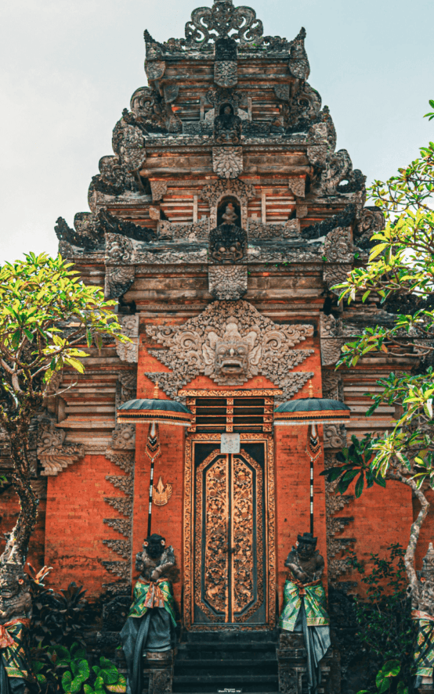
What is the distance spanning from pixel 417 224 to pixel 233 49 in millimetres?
6758

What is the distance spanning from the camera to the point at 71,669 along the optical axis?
344 inches

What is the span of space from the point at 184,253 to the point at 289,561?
201 inches

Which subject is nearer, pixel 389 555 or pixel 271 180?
pixel 389 555

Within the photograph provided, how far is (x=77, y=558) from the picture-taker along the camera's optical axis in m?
10.2

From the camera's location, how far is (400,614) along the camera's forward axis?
9.09 meters

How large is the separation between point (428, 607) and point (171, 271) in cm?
626

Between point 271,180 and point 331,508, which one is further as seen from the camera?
point 271,180

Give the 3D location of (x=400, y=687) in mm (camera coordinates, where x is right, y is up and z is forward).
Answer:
(2444, -4534, 8475)

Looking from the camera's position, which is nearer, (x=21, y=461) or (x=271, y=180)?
(x=21, y=461)

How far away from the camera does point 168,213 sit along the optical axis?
12408 mm

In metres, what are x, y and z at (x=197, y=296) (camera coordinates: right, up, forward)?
(-0.32, 0.83, 10.76)

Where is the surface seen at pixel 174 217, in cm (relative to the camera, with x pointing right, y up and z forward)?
(-81, 247, 1238)

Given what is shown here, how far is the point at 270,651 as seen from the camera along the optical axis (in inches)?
367

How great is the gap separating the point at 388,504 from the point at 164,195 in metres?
6.86

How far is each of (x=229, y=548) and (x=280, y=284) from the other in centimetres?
430

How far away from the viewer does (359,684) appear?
9.22 m

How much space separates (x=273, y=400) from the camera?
413 inches

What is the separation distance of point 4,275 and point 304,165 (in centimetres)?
610

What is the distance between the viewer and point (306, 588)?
29.5ft

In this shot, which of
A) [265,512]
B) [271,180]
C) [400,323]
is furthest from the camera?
[271,180]

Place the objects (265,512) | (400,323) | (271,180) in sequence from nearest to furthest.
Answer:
(400,323) < (265,512) < (271,180)

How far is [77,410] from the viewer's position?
36.2ft
